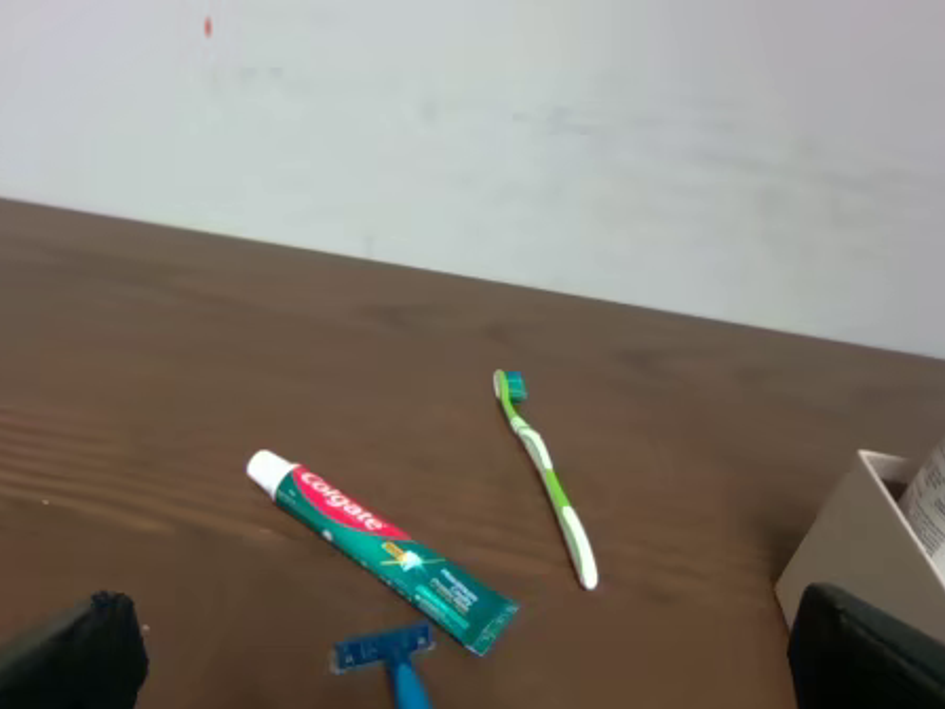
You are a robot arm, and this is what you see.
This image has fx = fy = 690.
Suppose the gripper picks items starting from the bottom of the frame and working up. Which of the green toothbrush seen at column 509, row 387 or the red-and-teal Colgate toothpaste tube seen at column 471, row 610 does it pick first? The red-and-teal Colgate toothpaste tube
If a point cloud filter discards everything beyond a cutoff distance, which of the blue razor seen at column 387, row 646 or the green toothbrush seen at column 509, row 387 could survive while the other is cut? The blue razor
If detections are sorted by top-left-origin y in descending order, which comes first, the green toothbrush seen at column 509, row 387 or the red-and-teal Colgate toothpaste tube seen at column 471, row 610? The red-and-teal Colgate toothpaste tube
